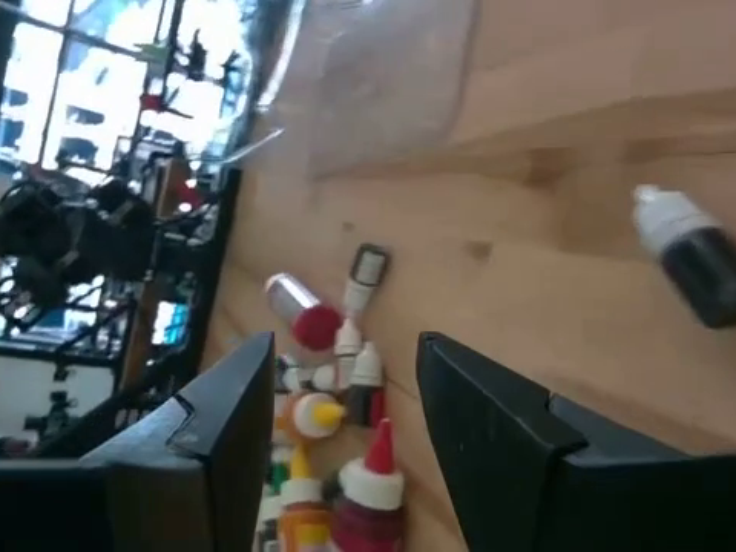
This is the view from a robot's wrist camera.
Input: Say which of the red bottle at (367, 512) and the dark food coloring bottle at (718, 281) is closer to the gripper's fingertips.
[A] the red bottle [B] the dark food coloring bottle
Output: [B]
Input: How long is a straight line from the fingertips to the white cap at (667, 215)?
[A] 185 millimeters [B] 113 millimeters
Output: [B]
